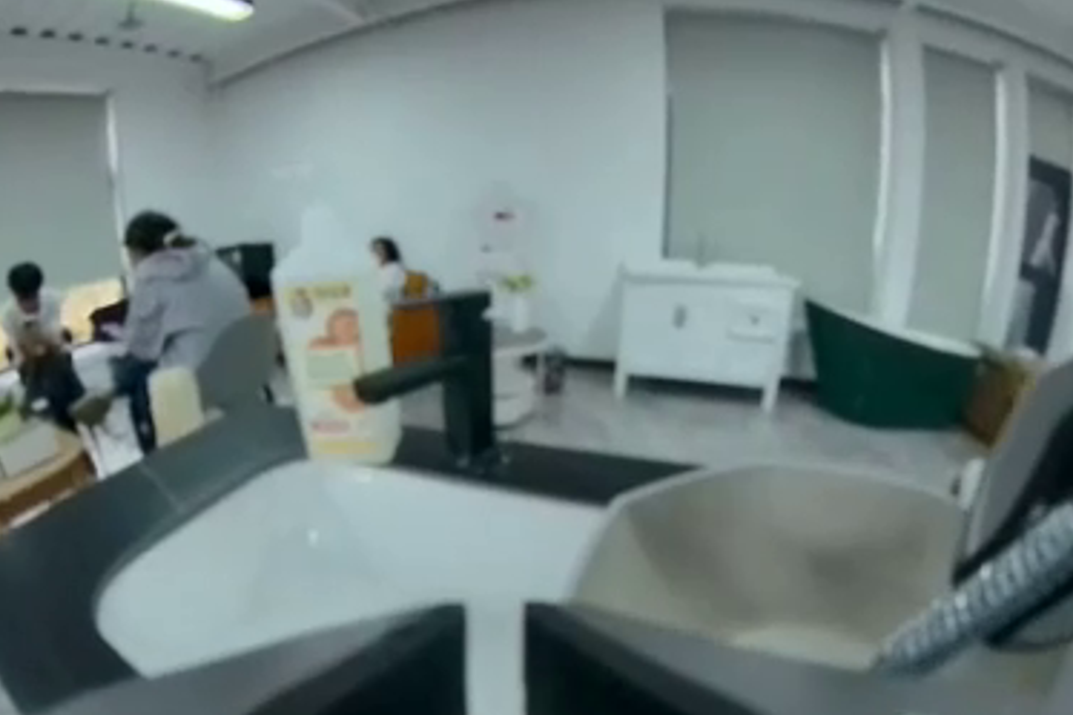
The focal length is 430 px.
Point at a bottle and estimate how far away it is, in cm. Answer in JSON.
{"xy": [328, 285], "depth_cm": 38.4}
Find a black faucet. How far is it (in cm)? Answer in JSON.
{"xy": [463, 368], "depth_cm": 41.5}
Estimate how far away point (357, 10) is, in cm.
240.0
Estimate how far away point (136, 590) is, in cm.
28.3
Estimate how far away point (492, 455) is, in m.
0.456
